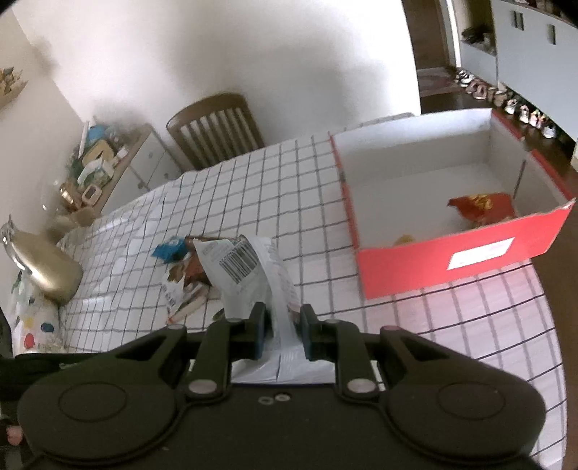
Q: which one closer to camera, the red box at column 452, row 260 or the chair at column 215, row 127? Reply in plain English.
A: It looks like the red box is nearer.
Q: which one closer to camera, the white packet at column 253, row 275 or the snack bag at column 482, row 210? Reply in plain English.
A: It looks like the white packet is nearer.
Q: which one closer to camera, the surface at column 479, row 112 or the surface at column 206, row 165? Reply in plain English.
A: It looks like the surface at column 479, row 112 is nearer.
Q: which one closer to camera, the surface at column 144, row 111 or the surface at column 384, row 336? Reply in plain English.
A: It looks like the surface at column 384, row 336 is nearer.
Q: which one closer to camera, the surface at column 471, row 335 or the surface at column 147, row 116? Reply in plain English.
A: It looks like the surface at column 471, row 335 is nearer.
Q: Please give distance of the white packet at column 253, row 275 from the snack bag at column 482, row 210. Reply in plain English.
A: About 0.286 metres, straight-line.
